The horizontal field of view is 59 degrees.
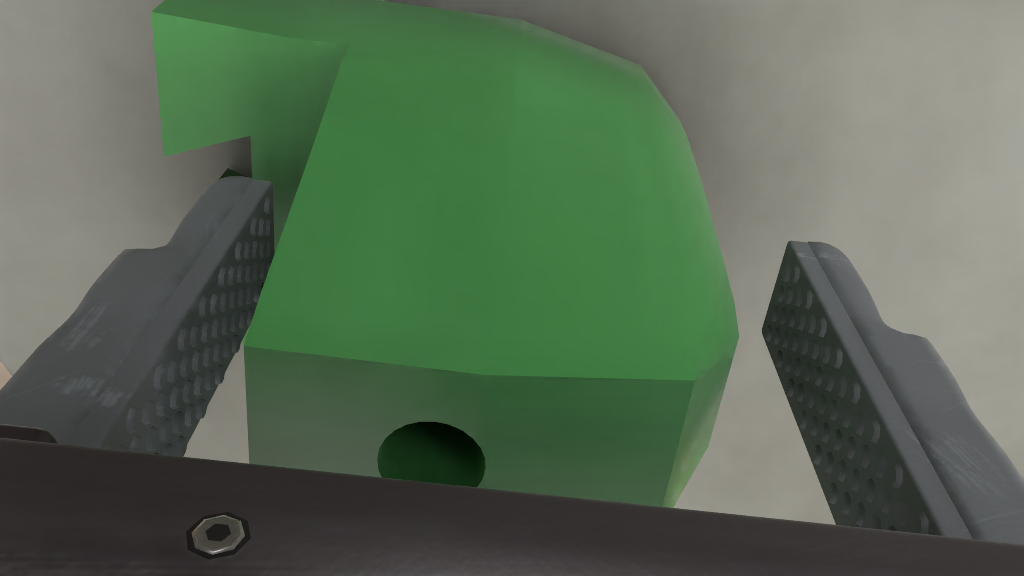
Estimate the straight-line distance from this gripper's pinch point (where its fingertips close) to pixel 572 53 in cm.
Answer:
4.1

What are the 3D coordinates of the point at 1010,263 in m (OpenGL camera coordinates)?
(0.117, 0.006, -0.211)

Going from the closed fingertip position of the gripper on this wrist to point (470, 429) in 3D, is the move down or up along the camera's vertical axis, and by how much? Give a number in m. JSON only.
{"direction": "down", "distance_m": 0.023}

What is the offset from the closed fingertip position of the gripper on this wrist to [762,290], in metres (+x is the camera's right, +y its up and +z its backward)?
(0.058, -0.006, -0.053)

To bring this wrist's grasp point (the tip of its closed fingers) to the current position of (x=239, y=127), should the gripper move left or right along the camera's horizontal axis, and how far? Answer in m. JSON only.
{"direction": "left", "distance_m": 0.052}

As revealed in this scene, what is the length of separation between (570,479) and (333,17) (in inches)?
3.81

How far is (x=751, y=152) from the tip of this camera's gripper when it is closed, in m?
0.07

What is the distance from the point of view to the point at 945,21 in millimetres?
184

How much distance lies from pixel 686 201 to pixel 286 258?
6.5 cm

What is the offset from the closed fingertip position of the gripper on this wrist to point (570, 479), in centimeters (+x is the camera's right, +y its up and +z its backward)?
(0.5, -3.0, 4.7)

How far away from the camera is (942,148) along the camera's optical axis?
0.20 meters

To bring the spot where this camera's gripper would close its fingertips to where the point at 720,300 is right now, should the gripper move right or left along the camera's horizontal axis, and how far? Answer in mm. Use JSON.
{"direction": "right", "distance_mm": 27}

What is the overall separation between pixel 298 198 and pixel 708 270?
0.196 ft

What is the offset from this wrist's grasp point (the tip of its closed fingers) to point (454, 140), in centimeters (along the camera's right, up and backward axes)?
(-1.1, 1.7, 2.7)

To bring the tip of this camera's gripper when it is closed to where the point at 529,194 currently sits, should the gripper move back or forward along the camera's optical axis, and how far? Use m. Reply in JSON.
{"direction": "back", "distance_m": 0.033}

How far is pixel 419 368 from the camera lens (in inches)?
4.18

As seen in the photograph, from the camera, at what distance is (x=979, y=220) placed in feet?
0.68

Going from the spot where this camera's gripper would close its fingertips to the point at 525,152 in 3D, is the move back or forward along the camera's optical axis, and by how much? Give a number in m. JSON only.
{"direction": "back", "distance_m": 0.026}

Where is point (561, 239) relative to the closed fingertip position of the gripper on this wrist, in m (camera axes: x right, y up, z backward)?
(0.004, 0.001, 0.039)

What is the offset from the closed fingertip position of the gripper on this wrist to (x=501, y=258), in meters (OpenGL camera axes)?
(-0.004, -0.001, 0.044)
